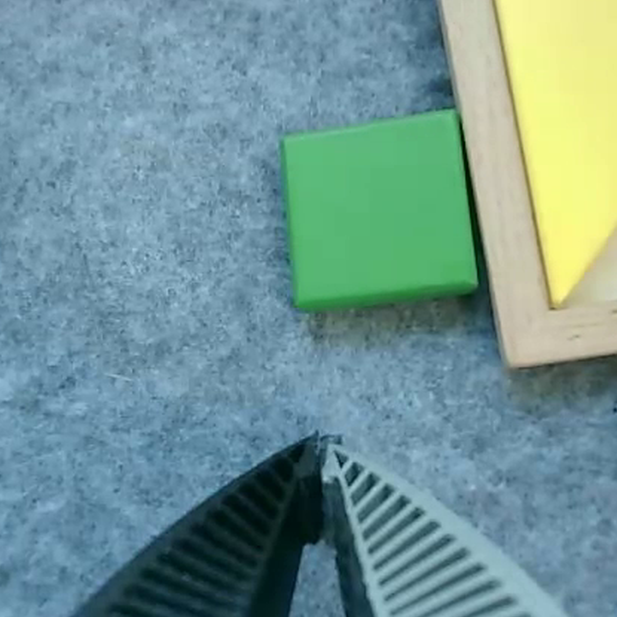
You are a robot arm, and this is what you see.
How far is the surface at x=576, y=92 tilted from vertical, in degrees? 89
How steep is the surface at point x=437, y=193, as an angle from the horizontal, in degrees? 2
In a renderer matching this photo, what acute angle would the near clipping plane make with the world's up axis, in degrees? 76
